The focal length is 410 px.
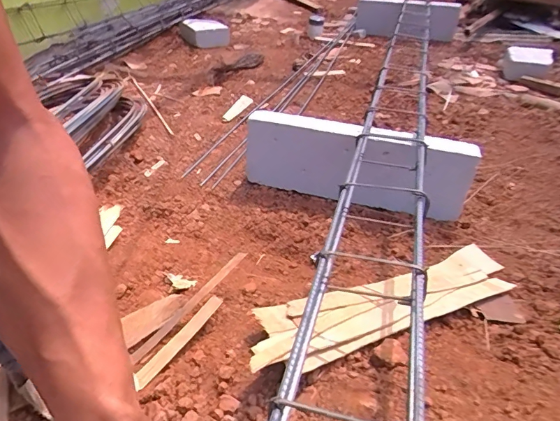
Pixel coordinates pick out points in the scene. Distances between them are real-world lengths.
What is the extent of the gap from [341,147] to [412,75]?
34.53 inches

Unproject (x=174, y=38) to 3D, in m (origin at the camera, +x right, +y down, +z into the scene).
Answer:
(-0.581, -0.951, 2.282)

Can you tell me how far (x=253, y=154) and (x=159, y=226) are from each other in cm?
33.3

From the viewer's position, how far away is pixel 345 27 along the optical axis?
2.584 metres

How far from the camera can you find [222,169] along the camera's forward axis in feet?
4.150

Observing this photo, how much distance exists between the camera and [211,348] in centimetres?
64.0

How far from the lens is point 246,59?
2143mm

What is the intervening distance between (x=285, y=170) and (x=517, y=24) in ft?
6.188

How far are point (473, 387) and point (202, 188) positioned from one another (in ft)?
2.775

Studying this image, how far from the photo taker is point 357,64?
2.097 meters

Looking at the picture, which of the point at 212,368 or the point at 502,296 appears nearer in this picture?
the point at 212,368

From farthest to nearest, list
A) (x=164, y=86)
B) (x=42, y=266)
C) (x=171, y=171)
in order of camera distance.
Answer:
(x=164, y=86) > (x=171, y=171) > (x=42, y=266)

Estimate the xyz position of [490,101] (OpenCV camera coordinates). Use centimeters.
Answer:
(85.8, -44.5, 168.2)

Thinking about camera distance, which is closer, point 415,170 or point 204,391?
point 204,391

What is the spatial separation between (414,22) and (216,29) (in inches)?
42.56

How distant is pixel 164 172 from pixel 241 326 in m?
0.701

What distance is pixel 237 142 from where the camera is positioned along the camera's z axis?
1.409m

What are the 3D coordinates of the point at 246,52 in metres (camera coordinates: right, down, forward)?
(-0.179, -0.838, 2.188)

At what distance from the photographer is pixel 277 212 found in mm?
1113

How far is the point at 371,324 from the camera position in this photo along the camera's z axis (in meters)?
0.671

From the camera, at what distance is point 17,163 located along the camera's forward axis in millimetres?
244

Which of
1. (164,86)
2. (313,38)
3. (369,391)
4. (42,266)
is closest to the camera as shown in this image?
(42,266)

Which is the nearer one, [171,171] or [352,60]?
[171,171]
